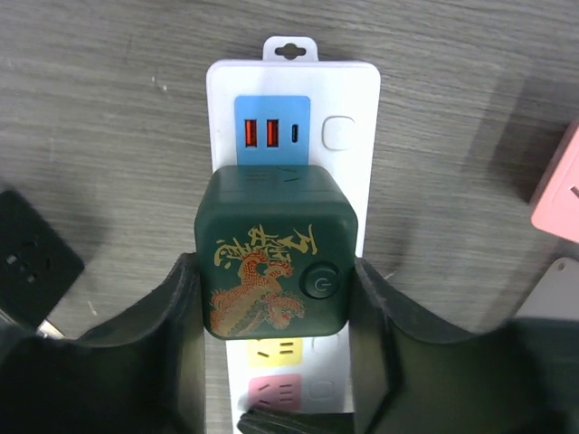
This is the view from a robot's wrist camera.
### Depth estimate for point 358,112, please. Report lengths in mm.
Roughly 163 mm from the viewpoint.

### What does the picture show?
A black gripper holds a dark green block with a red and gold design over a white power strip with colourful sections, on a wood-grain surface.

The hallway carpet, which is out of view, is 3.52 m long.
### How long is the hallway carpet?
3.52 m

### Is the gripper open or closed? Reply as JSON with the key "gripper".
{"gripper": "closed"}

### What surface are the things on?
A greyish-brown wood-grain surface

